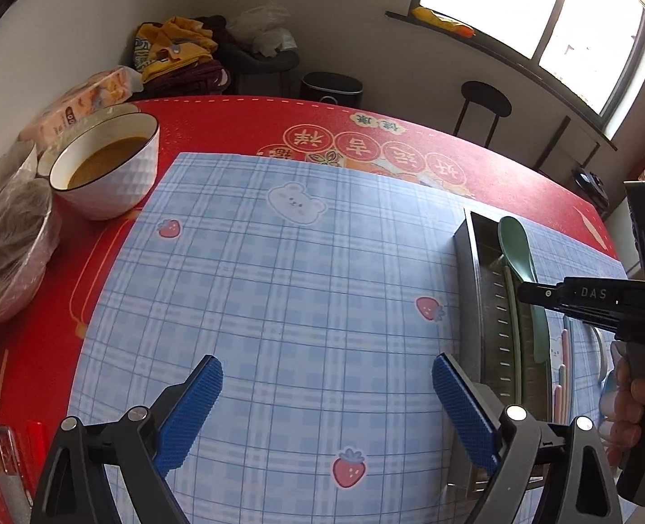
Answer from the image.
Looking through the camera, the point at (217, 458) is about six inches away.
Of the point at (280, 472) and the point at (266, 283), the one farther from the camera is the point at (266, 283).
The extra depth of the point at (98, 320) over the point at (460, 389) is four inches.
